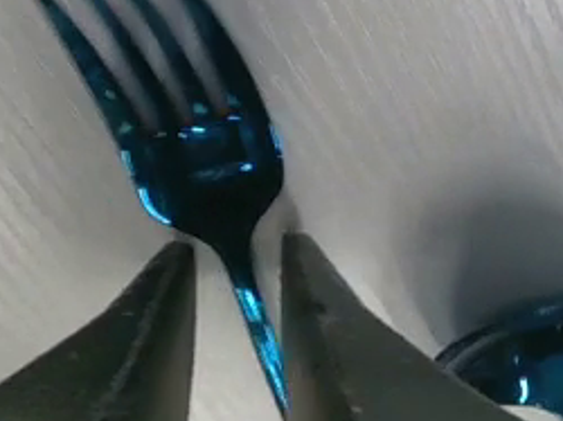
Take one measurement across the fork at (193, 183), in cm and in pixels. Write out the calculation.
Physical span ≈ 2.4 cm
Opposite edges: (144, 209), (279, 140)
Span in pixels = √((279 − 144)² + (209 − 140)²) = 152 px
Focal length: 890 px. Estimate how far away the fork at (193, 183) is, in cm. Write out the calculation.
Depth = focal length × physical span / span in pixels = 890 × 2.4 / 152 = 14.1 cm
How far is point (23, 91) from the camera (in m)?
0.130
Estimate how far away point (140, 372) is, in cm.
9.0
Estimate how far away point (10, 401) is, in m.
0.082
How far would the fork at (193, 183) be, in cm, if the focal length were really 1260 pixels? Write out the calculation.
Depth = focal length × physical span / span in pixels = 1260 × 2.4 / 152 = 19.9 cm
